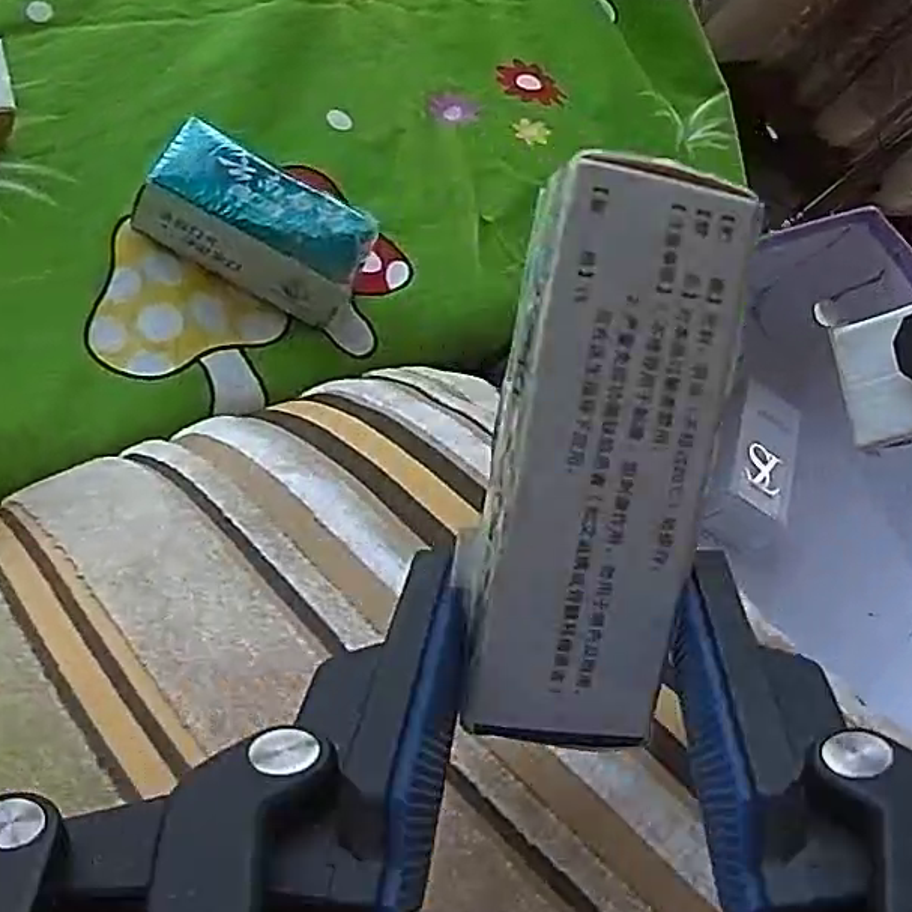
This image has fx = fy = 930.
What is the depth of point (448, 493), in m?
0.201
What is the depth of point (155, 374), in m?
0.245
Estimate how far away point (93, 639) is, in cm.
14.2
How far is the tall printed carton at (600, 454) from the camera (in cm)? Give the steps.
Real size ≈ 7.1 cm
Opposite edges: (533, 742), (669, 163)
Size in the image = √((669 - 533)² + (742 - 163)²) = 595 px
Distance from the camera = focal length × real size / size in the image = 930 × 7.1 / 595 = 11.1 cm
